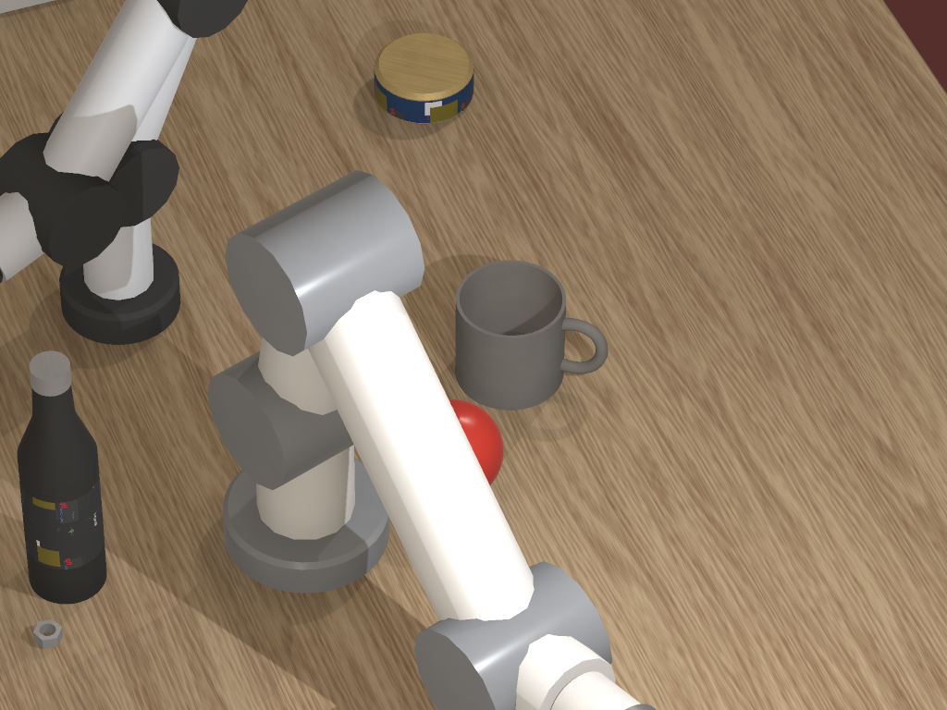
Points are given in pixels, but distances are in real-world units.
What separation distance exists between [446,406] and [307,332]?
121 mm

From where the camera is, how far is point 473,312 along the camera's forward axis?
11.554 ft

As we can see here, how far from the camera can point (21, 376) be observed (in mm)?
3520

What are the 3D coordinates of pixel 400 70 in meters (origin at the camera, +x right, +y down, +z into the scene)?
(-0.062, -0.241, 3.727)

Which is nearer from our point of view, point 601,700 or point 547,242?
point 601,700

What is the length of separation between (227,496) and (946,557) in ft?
1.828

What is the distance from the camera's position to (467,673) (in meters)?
3.140

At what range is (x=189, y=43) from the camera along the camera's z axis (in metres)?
3.398

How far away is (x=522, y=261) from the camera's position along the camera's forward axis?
11.485ft

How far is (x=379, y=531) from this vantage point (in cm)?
336.4

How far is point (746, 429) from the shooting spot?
137.28 inches

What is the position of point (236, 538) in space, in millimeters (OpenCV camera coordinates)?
(-181, 140, 3357)

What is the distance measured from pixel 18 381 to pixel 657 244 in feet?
1.779

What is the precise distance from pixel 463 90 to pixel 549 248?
18.0cm

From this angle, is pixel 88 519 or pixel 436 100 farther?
pixel 436 100

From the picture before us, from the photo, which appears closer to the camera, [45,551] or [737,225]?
[45,551]

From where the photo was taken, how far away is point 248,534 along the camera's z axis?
11.013ft
